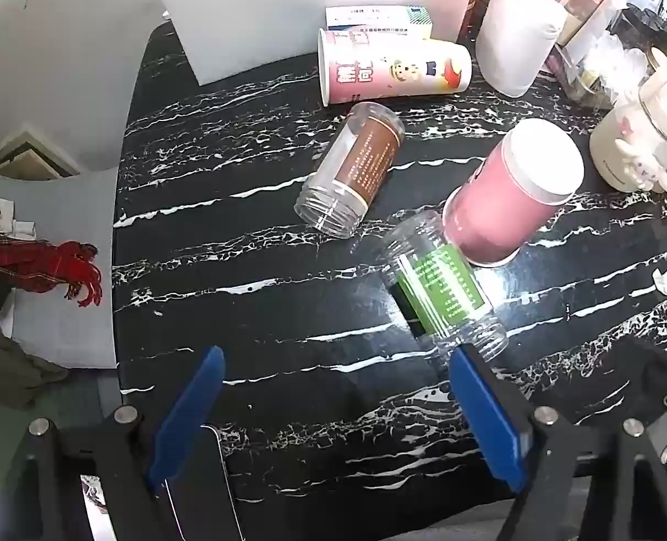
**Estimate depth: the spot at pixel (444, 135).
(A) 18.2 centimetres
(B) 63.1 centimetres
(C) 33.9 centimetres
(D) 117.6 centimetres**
C

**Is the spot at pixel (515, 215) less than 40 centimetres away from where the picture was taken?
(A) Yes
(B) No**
A

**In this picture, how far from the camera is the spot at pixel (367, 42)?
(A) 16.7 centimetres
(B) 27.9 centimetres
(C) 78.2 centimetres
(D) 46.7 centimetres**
B

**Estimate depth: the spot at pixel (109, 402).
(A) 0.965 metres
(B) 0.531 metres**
A

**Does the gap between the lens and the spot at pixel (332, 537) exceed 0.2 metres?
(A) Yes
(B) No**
A

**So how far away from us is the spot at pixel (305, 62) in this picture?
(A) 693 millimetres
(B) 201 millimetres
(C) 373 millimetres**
C

